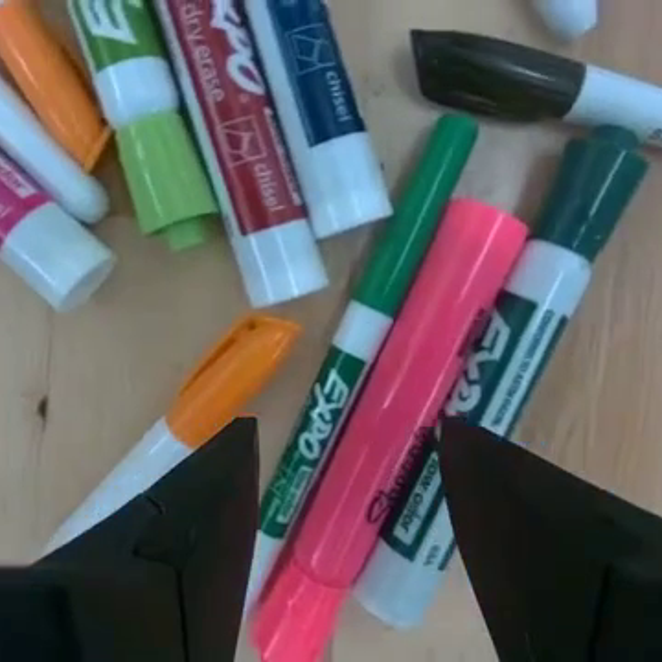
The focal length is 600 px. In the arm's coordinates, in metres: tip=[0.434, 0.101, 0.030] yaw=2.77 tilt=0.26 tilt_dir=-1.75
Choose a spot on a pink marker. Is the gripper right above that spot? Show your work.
Pink marker: pixel (387, 422)
Spot straight below the gripper: (342, 402)
Offset right in the picture ≈ 0.009 m
Offset up in the picture ≈ -0.004 m
Picture right, in the arm's axes = (cos(yaw), sin(yaw)) = (cos(2.77), sin(2.77)) = (-0.932, 0.363)
Picture up, in the arm's axes = (-sin(yaw), cos(yaw)) = (-0.363, -0.932)
Move = offset right × picture right + offset up × picture up = 0.009 × (-0.932, 0.363) + (-0.004) × (-0.363, -0.932) = (-0.007, 0.007) m
Goal = tip + move = (0.434, 0.101) + (-0.007, 0.007) = (0.427, 0.108) m
Distance to move = √((-0.007)² + 0.007²) = 0.010 m
Lined up (within 0.02 m)? 0.010 < 0.02, so yes
